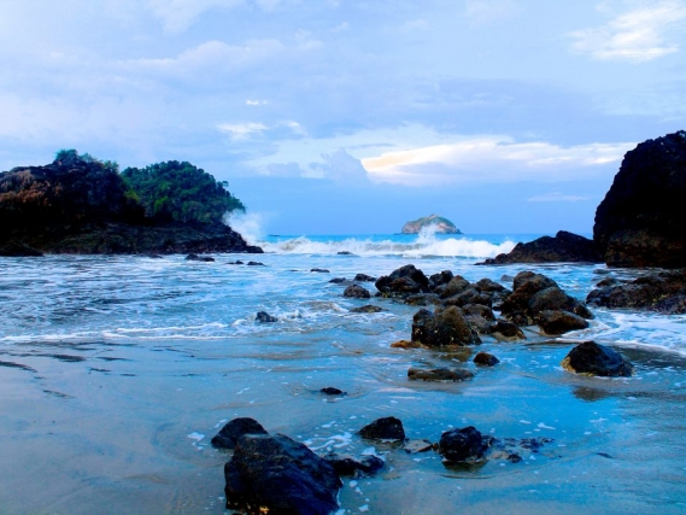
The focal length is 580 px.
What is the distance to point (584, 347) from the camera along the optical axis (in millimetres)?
6465

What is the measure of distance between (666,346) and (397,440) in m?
5.45

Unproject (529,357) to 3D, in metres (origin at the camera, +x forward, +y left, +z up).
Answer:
(7.40, -2.41, -1.29)

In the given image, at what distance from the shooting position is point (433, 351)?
7.81 metres

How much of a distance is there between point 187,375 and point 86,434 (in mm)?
1882

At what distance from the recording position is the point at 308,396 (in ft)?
18.0

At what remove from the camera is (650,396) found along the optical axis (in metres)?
5.37

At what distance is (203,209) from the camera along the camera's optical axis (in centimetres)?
5719

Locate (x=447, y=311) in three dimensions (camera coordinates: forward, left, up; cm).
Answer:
(844, -154, -79)

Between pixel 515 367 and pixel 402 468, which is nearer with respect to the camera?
pixel 402 468

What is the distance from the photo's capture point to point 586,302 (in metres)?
12.5

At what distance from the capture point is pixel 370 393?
558 centimetres

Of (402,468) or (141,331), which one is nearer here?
(402,468)

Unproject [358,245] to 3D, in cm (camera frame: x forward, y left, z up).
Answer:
(4645, -127, 96)

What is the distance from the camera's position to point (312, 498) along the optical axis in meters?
3.04

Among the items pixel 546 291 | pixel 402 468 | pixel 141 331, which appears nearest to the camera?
pixel 402 468

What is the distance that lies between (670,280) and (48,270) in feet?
62.8

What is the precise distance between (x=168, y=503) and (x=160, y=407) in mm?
1947

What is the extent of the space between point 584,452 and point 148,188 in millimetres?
61894

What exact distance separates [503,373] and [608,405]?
4.99ft

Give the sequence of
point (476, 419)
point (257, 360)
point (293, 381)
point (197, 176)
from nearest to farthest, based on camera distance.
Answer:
1. point (476, 419)
2. point (293, 381)
3. point (257, 360)
4. point (197, 176)

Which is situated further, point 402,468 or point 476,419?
point 476,419

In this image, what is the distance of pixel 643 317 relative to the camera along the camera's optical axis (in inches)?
407
